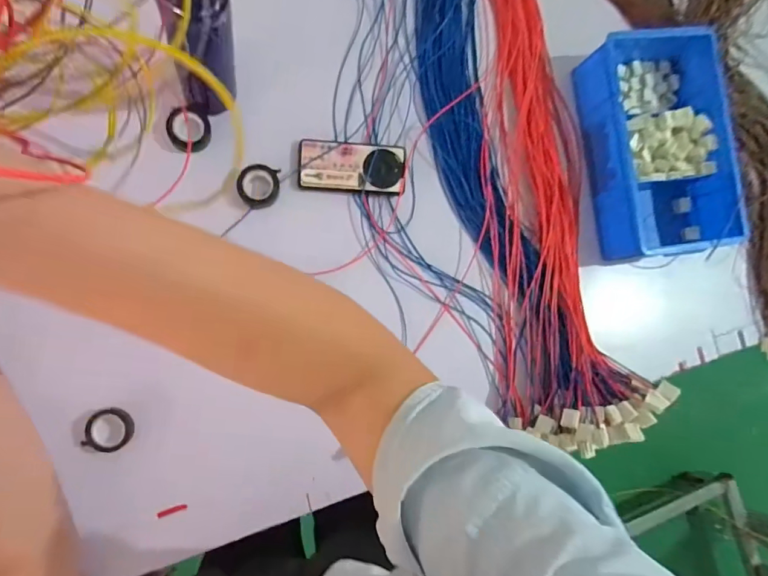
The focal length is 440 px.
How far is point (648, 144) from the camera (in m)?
0.662
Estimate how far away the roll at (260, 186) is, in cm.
64.6
